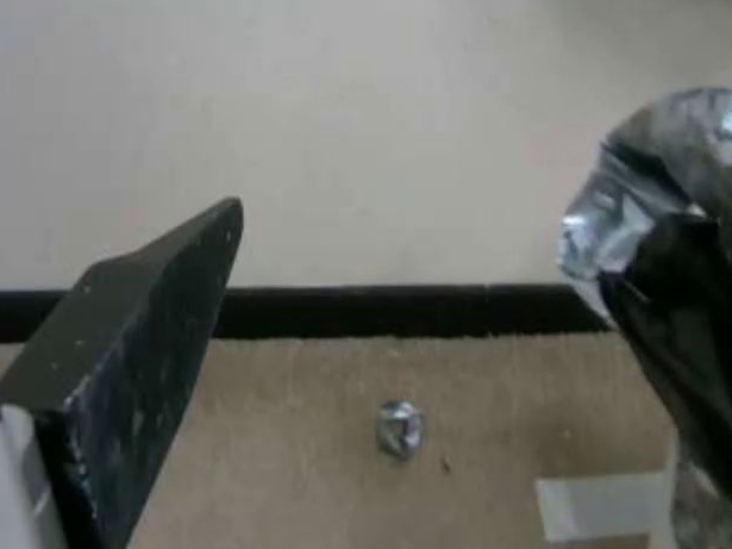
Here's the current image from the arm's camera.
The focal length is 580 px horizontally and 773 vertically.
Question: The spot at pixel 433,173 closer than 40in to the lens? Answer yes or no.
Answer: Yes

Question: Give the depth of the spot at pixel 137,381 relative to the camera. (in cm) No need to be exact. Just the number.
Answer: 9

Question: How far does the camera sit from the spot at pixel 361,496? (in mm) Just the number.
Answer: 578

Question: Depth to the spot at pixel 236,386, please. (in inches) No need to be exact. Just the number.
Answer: 26

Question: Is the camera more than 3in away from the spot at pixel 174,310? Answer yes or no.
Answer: Yes

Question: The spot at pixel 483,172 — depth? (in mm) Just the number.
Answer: 606

